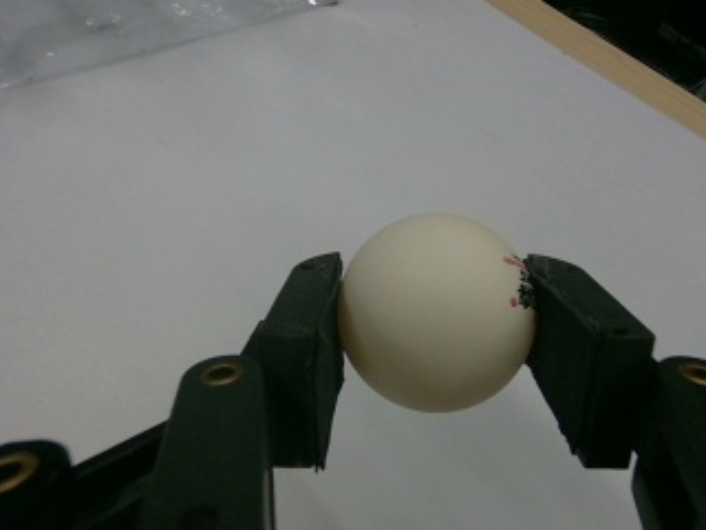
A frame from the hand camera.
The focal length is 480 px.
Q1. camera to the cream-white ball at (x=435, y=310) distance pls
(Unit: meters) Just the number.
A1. 0.080

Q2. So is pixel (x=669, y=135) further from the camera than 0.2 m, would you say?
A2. yes

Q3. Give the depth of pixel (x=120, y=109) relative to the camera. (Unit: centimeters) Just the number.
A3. 27.8

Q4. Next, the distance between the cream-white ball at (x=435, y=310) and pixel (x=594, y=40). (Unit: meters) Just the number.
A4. 0.454

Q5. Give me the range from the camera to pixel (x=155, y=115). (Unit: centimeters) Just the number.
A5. 27.8

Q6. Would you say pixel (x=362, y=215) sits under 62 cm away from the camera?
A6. yes

